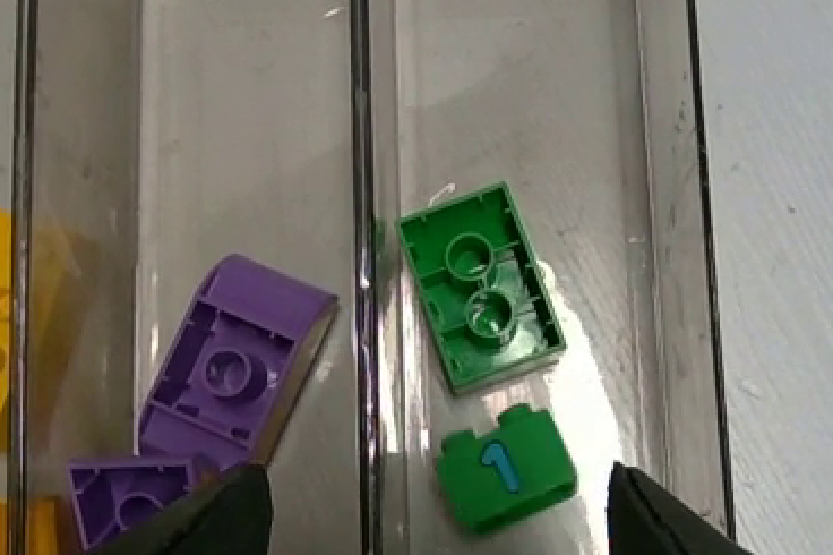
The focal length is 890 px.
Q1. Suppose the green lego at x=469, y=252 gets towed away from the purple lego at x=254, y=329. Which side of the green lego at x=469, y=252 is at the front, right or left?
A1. right

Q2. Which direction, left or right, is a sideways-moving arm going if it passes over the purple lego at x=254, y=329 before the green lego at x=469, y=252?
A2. right

